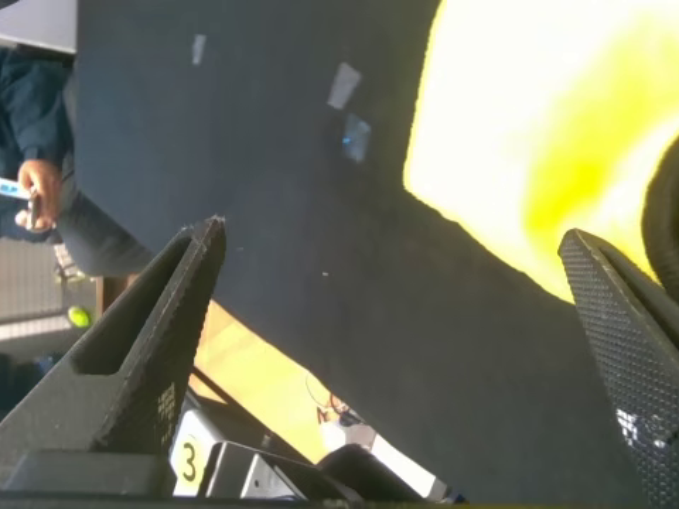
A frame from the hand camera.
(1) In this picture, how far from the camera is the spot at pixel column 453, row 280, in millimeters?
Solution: I'd estimate 260 millimeters.
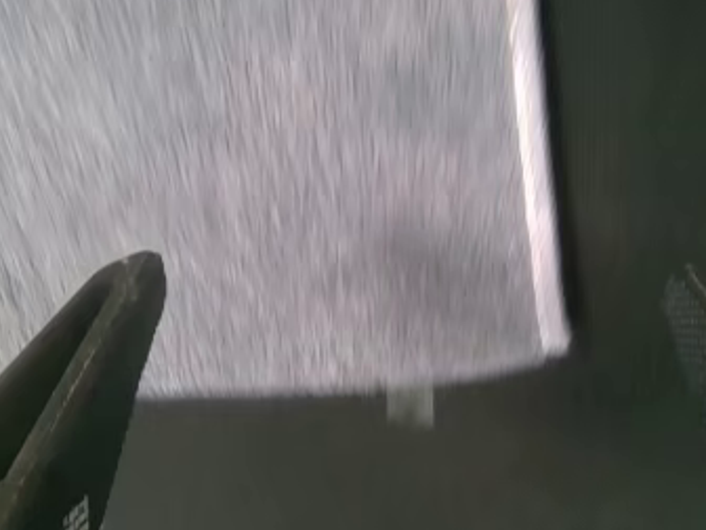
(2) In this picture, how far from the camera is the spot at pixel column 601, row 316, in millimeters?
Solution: I'd estimate 179 millimeters.
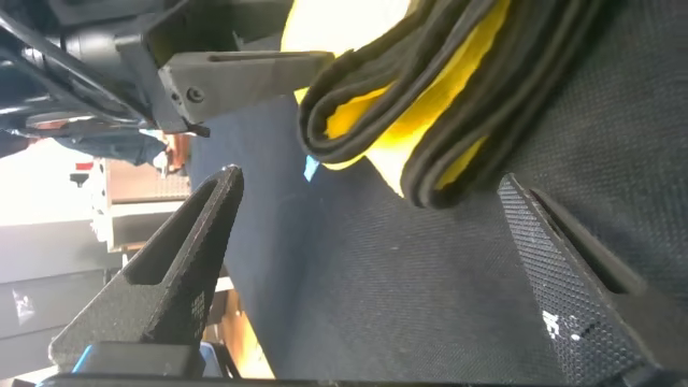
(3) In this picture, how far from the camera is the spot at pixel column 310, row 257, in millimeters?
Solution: I'd estimate 279 millimeters.
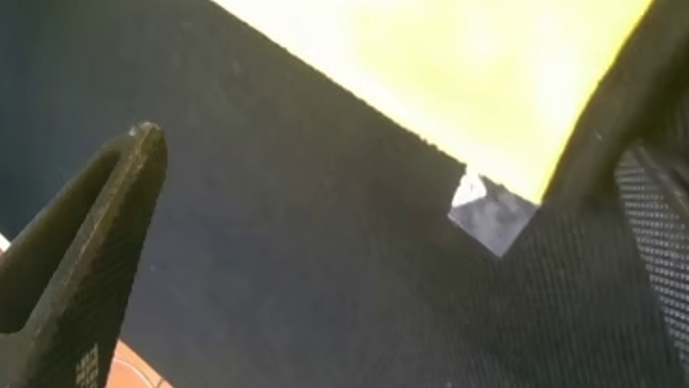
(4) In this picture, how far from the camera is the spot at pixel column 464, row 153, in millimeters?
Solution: I'd estimate 146 millimeters.
